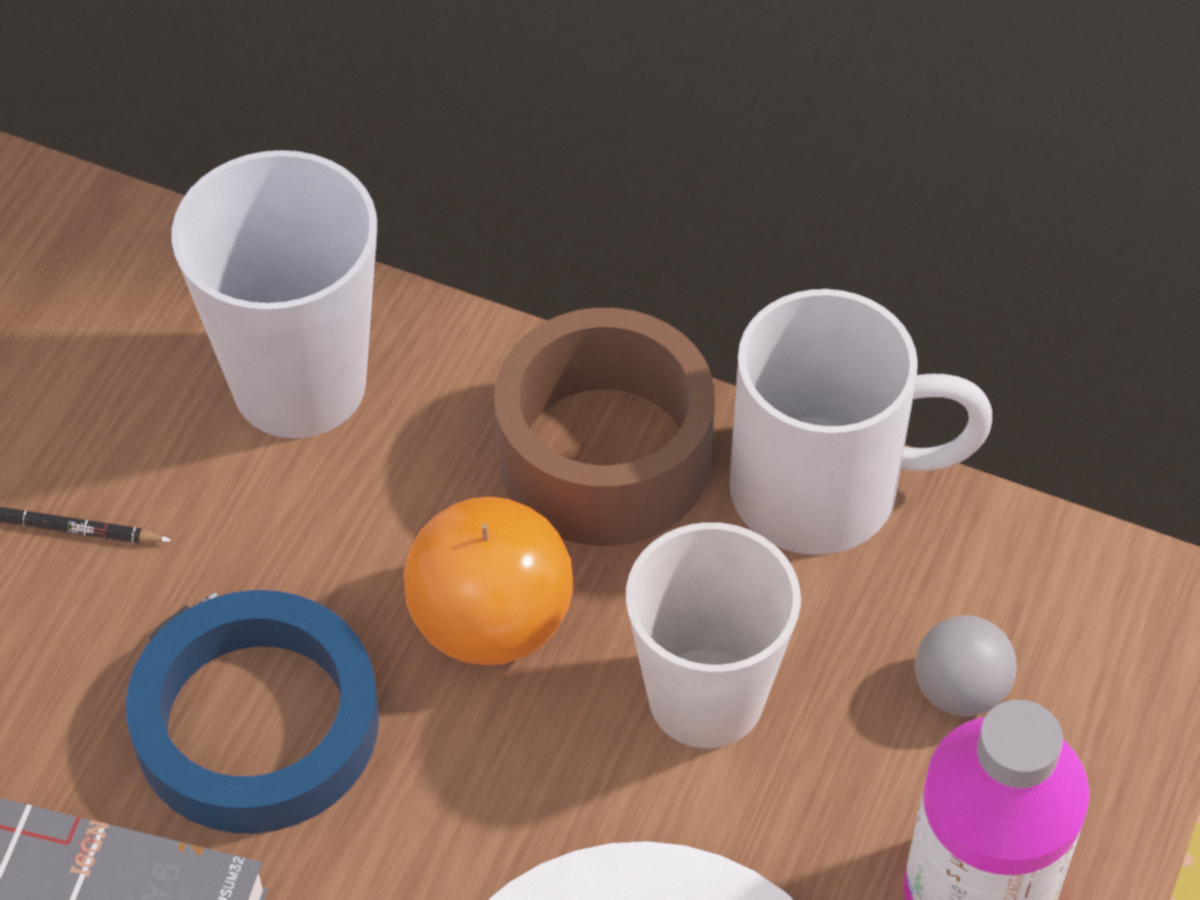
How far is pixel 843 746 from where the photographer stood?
1106 millimetres

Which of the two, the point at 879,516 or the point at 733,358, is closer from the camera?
the point at 879,516

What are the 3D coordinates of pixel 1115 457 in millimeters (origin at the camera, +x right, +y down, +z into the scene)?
(309, 4, 1553)

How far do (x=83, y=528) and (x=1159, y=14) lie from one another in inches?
22.51

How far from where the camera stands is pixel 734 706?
1.067m

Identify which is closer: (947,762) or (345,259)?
(947,762)

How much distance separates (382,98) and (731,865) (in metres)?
0.671

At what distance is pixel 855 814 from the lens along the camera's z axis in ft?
3.567

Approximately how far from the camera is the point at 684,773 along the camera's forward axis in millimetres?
1098

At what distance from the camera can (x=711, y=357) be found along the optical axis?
1.644m

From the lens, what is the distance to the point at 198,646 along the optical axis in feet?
3.656

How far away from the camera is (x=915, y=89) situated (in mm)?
1378

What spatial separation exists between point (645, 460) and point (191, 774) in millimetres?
236

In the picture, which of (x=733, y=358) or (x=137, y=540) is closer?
(x=137, y=540)

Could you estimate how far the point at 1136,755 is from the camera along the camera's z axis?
43.43 inches

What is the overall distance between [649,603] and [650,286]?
55.6 cm

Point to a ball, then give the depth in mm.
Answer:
(965,665), 1082 mm

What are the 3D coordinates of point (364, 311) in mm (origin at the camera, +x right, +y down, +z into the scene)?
(-104, -61, 1145)
